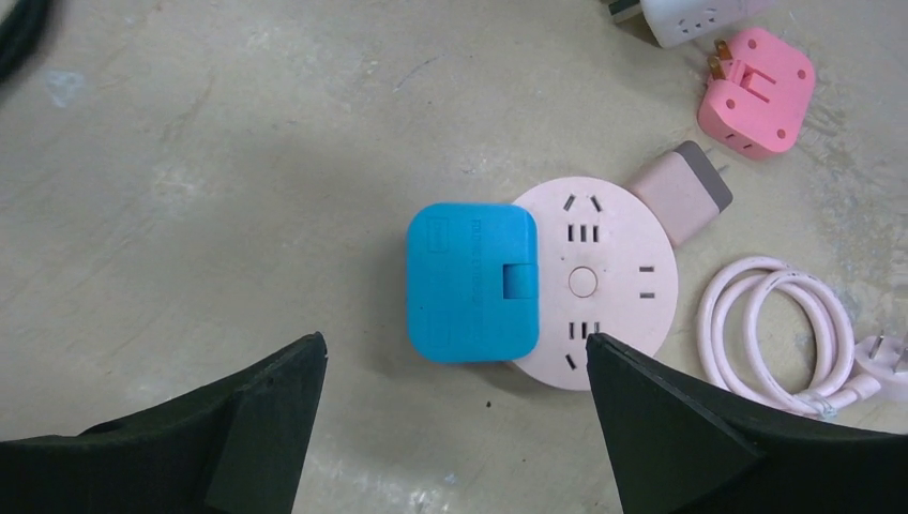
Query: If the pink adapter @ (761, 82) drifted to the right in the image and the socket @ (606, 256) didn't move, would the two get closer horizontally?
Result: no
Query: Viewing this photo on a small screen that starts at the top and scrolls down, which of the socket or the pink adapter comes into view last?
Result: the socket
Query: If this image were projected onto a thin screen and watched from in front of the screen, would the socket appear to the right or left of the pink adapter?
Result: left
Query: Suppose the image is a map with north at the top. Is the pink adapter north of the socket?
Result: yes
